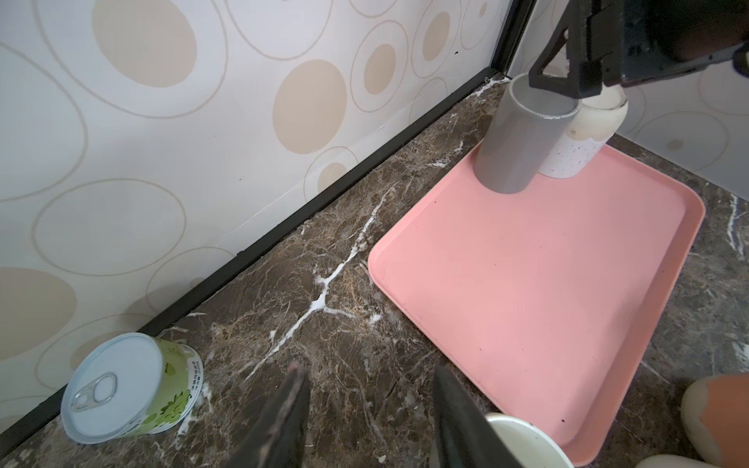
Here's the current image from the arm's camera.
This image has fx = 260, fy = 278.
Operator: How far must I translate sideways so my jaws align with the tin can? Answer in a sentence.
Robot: The left/right displacement of the tin can relative to the tool tip is 7.9 in left.
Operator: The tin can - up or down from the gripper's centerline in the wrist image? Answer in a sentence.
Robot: Going by the hand-eye camera, the hand must shift toward the tin can down.
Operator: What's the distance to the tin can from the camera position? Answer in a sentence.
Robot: The distance from the camera to the tin can is 8.5 in.
